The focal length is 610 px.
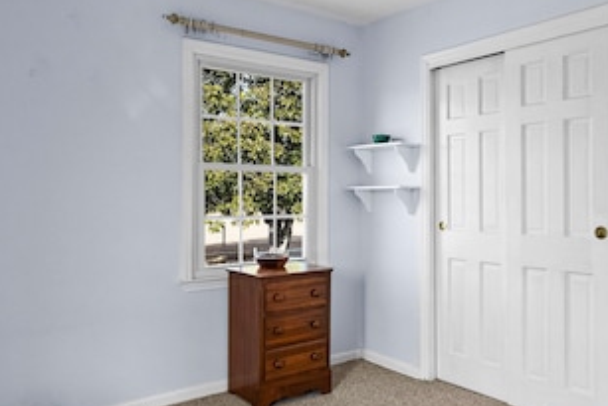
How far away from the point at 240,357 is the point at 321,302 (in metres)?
0.61

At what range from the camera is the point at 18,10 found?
10.7 feet

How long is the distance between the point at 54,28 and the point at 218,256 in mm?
1673

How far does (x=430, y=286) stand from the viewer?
13.6 feet

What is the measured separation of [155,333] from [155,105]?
136 cm

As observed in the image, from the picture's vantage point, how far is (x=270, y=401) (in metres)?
3.67

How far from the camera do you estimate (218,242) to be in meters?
4.07

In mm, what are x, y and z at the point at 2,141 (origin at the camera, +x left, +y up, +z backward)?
(1528, 316, -3220)

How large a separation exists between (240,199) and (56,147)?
4.00ft

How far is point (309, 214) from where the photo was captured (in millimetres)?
4444

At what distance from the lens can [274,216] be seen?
14.1ft

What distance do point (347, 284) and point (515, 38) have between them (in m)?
2.15

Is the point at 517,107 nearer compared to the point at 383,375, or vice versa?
the point at 517,107

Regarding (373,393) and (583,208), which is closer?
(583,208)

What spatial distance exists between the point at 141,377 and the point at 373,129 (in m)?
2.34

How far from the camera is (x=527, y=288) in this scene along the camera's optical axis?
350 centimetres

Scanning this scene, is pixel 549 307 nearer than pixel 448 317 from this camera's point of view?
Yes

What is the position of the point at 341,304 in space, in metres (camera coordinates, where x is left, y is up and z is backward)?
(-0.29, -0.76, -4.57)

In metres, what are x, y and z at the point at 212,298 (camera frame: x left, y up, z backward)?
(0.57, -0.60, -3.93)

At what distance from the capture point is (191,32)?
3.81 m

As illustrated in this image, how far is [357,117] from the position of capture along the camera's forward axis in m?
4.63
